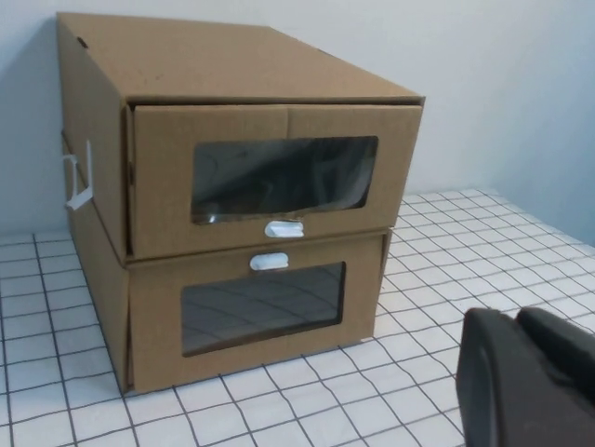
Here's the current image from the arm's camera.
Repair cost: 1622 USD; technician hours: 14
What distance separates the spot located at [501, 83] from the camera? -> 98.4 cm
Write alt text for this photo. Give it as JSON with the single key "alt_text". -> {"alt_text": "Brown cardboard cabinet with two windowed fronts and white handles on a white tiled surface"}
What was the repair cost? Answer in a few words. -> 1622 USD
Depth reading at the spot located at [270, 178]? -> 47.2 cm
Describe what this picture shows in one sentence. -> A brown cardboard box-like cabinet with two dark window panels and white handles stands on a white tiled floor, with dark gripper fingers at the lower right.
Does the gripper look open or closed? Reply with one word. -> Closed
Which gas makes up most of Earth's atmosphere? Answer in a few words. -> Nitrogen
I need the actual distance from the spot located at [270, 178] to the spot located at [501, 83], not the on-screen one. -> 66.7 cm
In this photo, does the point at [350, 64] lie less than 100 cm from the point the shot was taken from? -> yes
